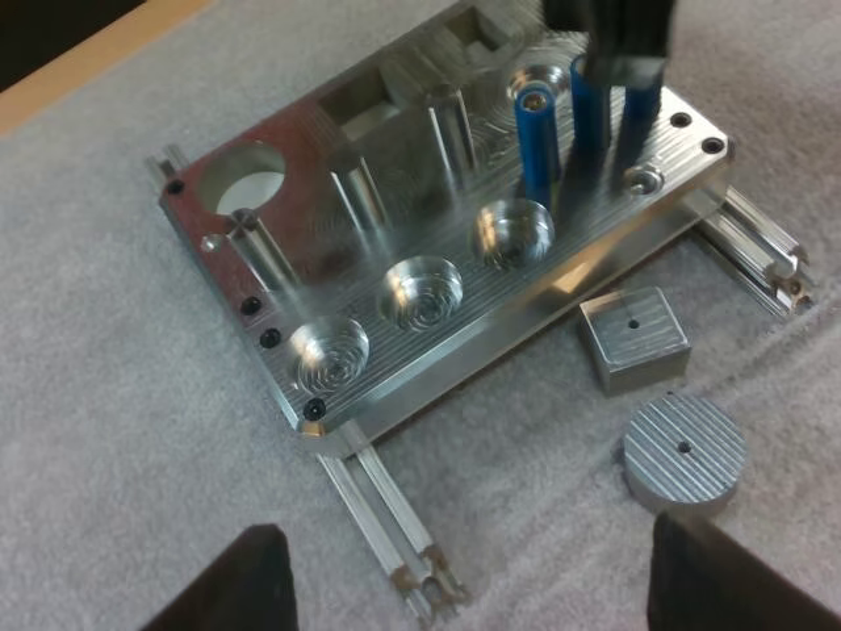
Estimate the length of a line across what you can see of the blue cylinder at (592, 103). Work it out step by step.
Physical size ≈ 1.6 cm
Opposite edges: (573, 105), (608, 103)
Size in pixels = √((608 - 573)² + (105 - 103)²) = 35 px
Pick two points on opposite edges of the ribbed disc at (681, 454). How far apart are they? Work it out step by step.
Physical size ≈ 4.9 cm
Opposite edges: (625, 450), (745, 459)
Size in pixels = √((745 - 625)² + (459 - 450)²) = 120 px
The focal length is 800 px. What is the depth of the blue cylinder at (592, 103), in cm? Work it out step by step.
Distance from the camera = focal length × physical size / size in pixels = 800 × 1.6 / 35 = 36.6 cm
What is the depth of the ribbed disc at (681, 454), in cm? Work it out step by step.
Distance from the camera = focal length × physical size / size in pixels = 800 × 4.9 / 120 = 32.7 cm
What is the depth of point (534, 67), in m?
0.43
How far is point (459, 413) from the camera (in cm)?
40.2
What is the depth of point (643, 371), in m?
0.37
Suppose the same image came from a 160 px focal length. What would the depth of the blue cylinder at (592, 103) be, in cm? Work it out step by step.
Distance from the camera = focal length × physical size / size in pixels = 160 × 1.6 / 35 = 7.3 cm
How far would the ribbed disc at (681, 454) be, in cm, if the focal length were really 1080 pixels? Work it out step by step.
Distance from the camera = focal length × physical size / size in pixels = 1080 × 4.9 / 120 = 44.1 cm
